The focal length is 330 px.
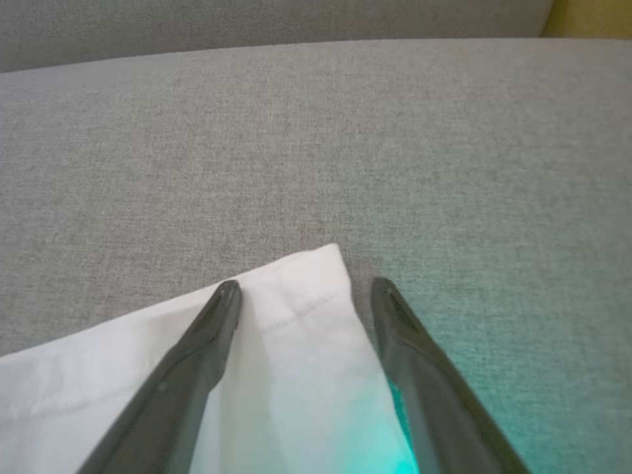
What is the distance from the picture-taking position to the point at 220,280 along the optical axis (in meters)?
0.11

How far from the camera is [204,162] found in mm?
123

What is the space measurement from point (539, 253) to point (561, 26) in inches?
12.24

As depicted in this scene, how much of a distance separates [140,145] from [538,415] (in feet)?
0.53

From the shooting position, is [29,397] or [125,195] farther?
[125,195]

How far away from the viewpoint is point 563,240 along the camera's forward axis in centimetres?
10.6

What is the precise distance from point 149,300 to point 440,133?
117 millimetres

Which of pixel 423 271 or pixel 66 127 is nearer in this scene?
pixel 423 271

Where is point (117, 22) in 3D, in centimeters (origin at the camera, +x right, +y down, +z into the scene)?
(-16.9, -18.3, 27.7)

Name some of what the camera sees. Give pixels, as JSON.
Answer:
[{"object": "white cuff", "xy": [300, 316]}]

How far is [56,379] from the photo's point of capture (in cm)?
9.1

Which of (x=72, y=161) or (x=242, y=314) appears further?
(x=72, y=161)

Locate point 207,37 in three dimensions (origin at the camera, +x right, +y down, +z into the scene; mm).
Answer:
(-95, -174, 291)

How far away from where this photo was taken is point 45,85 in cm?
15.2

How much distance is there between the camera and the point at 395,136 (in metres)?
0.12

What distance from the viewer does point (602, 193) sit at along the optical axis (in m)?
0.11

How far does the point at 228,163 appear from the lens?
122 mm

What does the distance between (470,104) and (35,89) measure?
0.644ft
